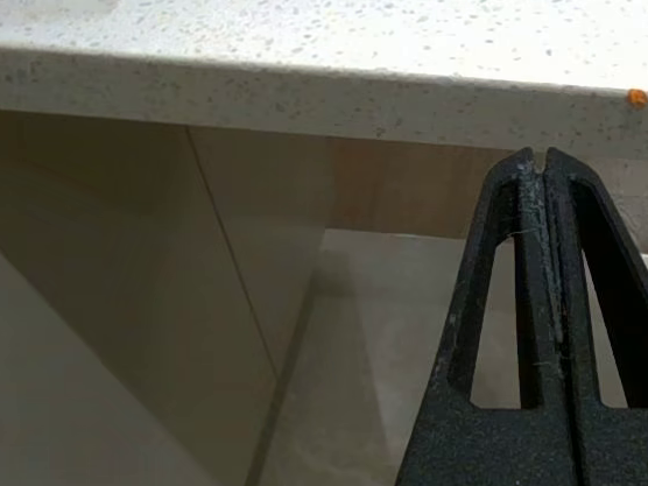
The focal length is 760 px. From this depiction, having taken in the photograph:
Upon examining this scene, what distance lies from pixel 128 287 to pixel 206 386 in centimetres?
22.3

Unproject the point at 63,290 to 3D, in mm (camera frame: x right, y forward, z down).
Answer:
(-177, 576, 33)

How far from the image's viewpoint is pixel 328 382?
3.968ft

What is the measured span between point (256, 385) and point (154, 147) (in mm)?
430

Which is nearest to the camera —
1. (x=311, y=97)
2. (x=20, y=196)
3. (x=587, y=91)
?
(x=587, y=91)

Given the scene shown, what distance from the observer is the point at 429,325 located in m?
1.25

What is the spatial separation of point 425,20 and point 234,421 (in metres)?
0.70

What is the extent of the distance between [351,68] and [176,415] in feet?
1.80

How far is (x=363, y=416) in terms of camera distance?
3.802 ft

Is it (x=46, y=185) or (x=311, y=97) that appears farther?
(x=46, y=185)

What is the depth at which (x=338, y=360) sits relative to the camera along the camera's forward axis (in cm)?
123.2

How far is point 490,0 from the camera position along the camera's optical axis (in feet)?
1.07

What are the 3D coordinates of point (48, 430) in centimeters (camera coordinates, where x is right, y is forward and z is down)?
(-18.6, 57.8, 13.0)

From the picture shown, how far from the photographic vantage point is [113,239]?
2.072 ft

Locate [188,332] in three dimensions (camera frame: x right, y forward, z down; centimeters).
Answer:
(-12.7, 78.5, 8.8)

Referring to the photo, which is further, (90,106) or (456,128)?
(90,106)

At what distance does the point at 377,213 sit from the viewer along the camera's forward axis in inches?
56.50

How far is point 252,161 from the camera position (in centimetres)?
90.8

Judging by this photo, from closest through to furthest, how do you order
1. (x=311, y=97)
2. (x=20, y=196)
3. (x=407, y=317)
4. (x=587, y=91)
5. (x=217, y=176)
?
(x=587, y=91) < (x=311, y=97) < (x=20, y=196) < (x=217, y=176) < (x=407, y=317)

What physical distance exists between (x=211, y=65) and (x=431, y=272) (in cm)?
103.3

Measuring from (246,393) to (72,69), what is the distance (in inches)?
26.83

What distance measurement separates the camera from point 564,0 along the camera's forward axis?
0.32 meters

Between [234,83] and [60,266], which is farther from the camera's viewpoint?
[60,266]
